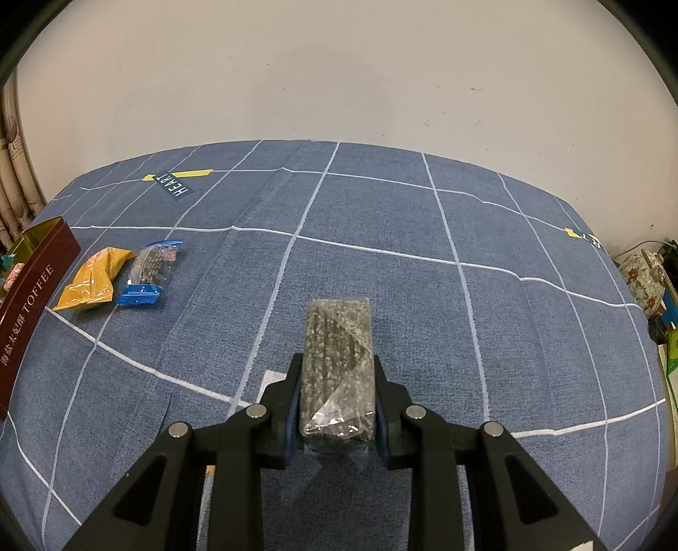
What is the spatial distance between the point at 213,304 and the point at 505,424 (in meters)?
0.186

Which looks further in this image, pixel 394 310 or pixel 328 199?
pixel 328 199

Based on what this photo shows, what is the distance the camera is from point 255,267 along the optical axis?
6.90 inches

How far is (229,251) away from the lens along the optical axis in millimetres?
186

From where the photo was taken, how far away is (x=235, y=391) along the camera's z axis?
0.118 meters

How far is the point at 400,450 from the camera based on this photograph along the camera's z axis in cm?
6.4

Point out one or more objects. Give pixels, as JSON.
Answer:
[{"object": "gold tin", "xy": [38, 271]}]

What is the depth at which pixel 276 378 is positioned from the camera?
12.5 centimetres

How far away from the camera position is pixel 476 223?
0.739 ft

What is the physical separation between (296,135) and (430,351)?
0.376 metres

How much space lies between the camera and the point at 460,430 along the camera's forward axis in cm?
6.9

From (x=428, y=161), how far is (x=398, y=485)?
14.66 inches

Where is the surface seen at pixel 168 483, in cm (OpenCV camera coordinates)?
(-4.1, 4.7, 4.2)

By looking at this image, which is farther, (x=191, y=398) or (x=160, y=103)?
(x=160, y=103)

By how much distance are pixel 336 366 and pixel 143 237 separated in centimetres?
23.3

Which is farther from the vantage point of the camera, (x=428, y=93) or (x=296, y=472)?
(x=428, y=93)

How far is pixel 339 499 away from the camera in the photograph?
8.7cm

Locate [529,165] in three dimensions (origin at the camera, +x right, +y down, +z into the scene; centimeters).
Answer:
(31.9, -20.8, 29.9)
